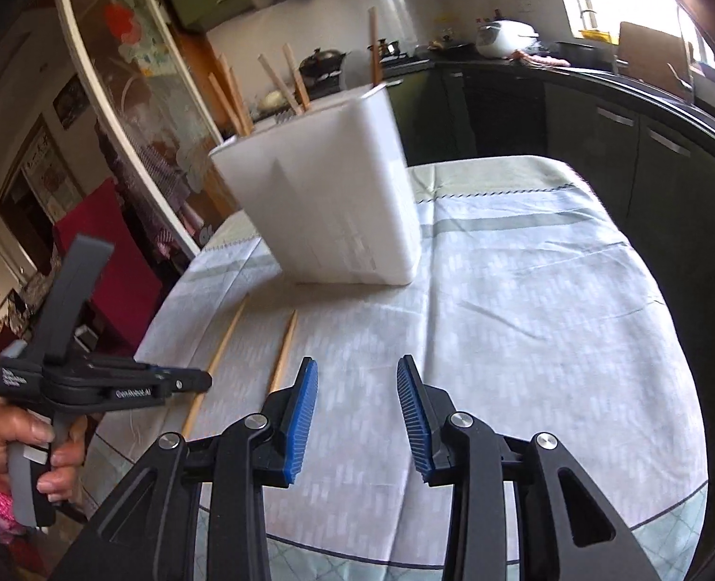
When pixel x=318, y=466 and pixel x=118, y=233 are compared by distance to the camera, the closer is pixel x=318, y=466.
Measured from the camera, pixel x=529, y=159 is 34.1 cm away.
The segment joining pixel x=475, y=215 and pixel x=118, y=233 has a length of 123.7 cm.
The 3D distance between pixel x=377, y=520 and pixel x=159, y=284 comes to 138.8 cm.
